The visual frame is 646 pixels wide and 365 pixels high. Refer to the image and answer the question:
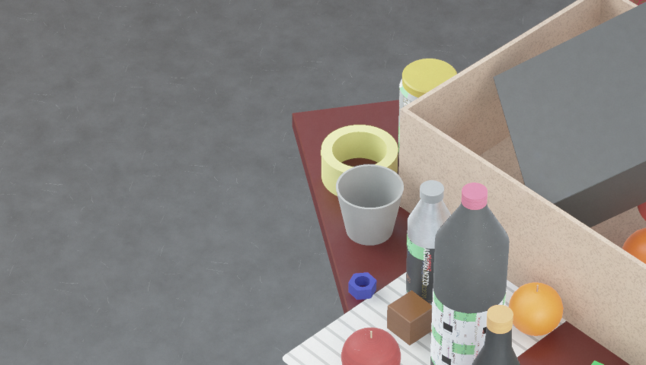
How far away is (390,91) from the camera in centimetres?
429.2

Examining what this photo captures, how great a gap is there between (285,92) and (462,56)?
0.381m

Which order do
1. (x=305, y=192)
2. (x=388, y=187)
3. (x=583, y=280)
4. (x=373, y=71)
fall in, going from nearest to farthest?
(x=583, y=280) < (x=388, y=187) < (x=305, y=192) < (x=373, y=71)

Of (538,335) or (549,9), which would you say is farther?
(549,9)

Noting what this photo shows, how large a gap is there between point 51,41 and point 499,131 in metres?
1.679

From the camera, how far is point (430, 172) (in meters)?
2.802

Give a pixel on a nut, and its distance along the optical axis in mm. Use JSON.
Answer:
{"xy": [360, 281], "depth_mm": 2775}

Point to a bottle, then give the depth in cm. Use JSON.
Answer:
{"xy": [467, 277], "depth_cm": 248.2}

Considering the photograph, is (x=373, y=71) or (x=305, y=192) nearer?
(x=305, y=192)

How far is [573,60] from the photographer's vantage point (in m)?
2.801

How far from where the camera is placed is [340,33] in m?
4.438

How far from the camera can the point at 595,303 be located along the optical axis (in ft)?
8.738

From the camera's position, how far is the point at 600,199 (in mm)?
2698

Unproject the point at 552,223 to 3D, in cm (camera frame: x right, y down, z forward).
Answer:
(28.8, 5.2, 265.2)

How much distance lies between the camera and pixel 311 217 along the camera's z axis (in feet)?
13.155

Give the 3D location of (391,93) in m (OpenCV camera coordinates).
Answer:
(0.140, -0.181, 4.288)

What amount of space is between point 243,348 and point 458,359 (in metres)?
1.218

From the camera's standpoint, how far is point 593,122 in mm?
2728

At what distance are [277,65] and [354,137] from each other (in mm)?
1431
